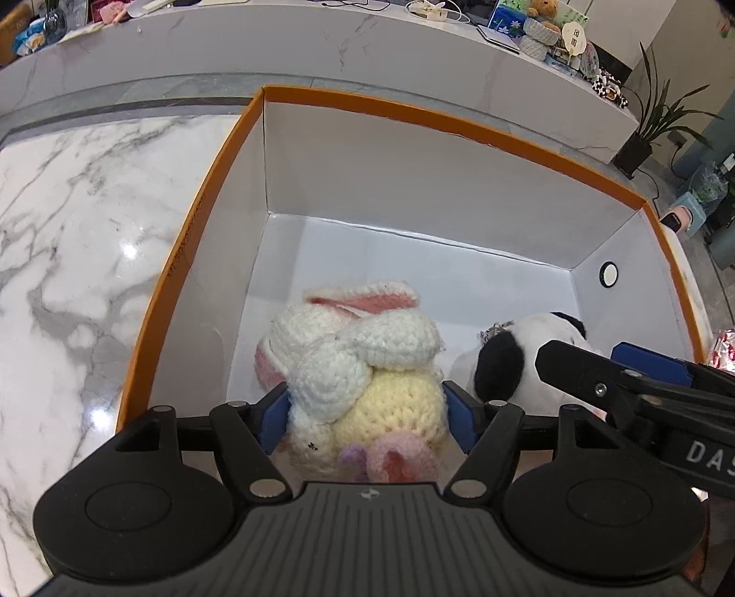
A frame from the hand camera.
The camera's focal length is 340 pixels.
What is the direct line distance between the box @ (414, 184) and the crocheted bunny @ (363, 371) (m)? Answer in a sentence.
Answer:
As the crow flies, the box @ (414, 184) to the crocheted bunny @ (363, 371) is 0.14 m.
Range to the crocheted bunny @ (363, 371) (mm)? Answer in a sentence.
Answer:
The camera is separated from the crocheted bunny @ (363, 371) by 116 mm.
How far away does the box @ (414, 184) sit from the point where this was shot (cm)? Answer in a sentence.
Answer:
In this image, the depth of the box @ (414, 184) is roughly 21 cm.
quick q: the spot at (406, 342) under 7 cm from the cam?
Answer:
No
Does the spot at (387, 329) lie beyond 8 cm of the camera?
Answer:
Yes
